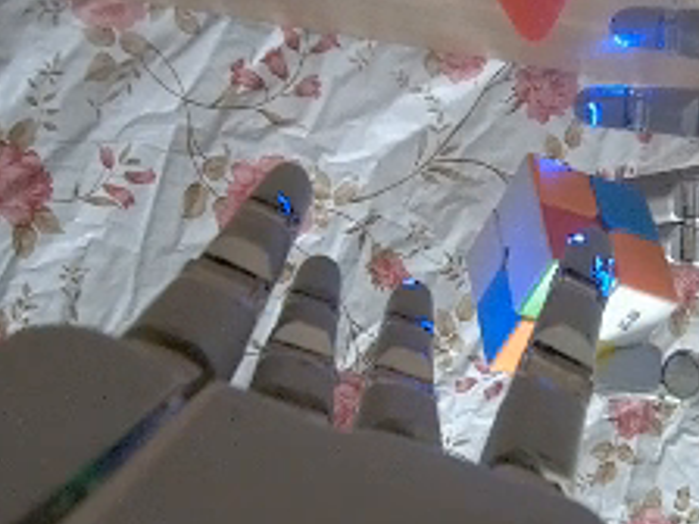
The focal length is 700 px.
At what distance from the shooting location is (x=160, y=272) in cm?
62.4

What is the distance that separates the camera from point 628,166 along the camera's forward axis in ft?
2.039

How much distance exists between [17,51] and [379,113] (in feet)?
0.925

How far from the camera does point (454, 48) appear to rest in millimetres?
585

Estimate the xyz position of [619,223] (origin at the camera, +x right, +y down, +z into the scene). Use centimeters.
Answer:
(9.1, -1.2, 22.2)

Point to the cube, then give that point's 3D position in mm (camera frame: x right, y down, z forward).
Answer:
(538, 229), at (61, -10, 214)

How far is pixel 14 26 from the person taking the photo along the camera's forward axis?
60.1 centimetres

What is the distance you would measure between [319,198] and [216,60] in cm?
13.2

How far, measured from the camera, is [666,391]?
209mm

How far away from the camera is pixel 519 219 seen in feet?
0.747

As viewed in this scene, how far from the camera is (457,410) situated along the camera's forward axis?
0.640 meters

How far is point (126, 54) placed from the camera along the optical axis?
606 millimetres

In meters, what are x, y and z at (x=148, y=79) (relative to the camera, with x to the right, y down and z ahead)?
(-0.156, -0.137, 0.609)

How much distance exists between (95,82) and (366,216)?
0.775 ft

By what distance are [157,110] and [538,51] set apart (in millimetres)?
314
